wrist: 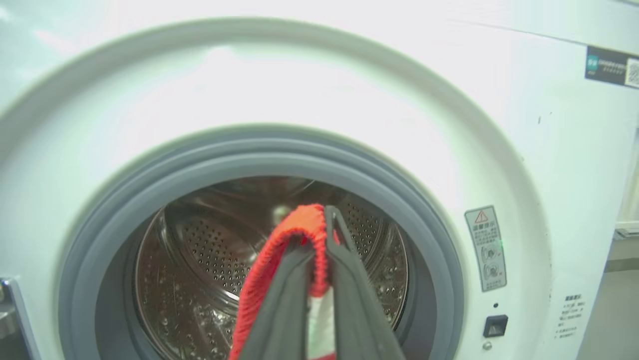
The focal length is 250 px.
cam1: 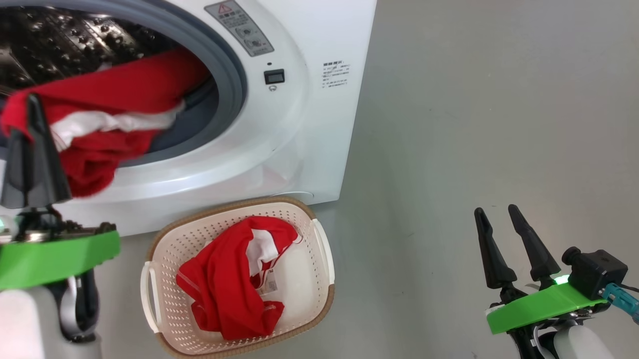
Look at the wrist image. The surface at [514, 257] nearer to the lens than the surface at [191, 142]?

no

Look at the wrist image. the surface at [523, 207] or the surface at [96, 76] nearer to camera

The surface at [96, 76], it seems.

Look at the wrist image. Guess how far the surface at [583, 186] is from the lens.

Roughly 167 millimetres.

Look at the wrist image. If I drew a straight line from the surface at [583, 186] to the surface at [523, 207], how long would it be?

41 millimetres or so.

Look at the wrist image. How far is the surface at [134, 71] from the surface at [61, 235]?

About 122 millimetres.

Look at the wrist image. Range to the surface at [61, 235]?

The depth is 157 millimetres.

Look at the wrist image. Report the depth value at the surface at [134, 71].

Approximately 145 millimetres.

